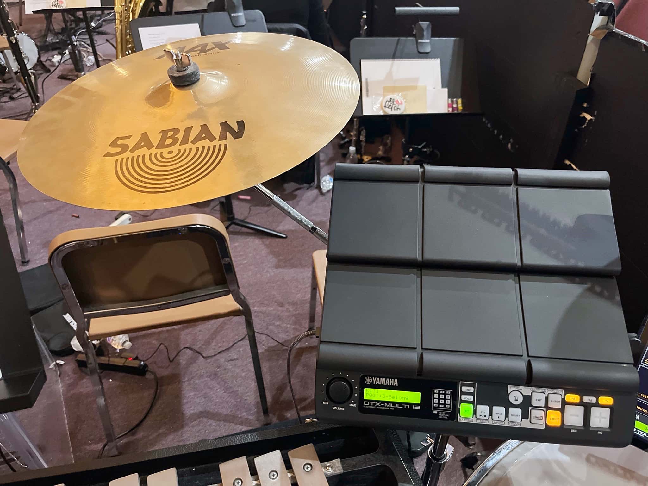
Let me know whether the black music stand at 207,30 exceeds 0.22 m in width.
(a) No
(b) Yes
b
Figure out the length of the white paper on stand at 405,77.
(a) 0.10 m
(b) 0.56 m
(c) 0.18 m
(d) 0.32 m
d
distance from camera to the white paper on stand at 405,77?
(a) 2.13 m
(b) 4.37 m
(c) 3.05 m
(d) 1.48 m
a
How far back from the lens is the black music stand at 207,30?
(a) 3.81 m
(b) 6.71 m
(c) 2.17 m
c
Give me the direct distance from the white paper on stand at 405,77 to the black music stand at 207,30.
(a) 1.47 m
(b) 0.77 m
b
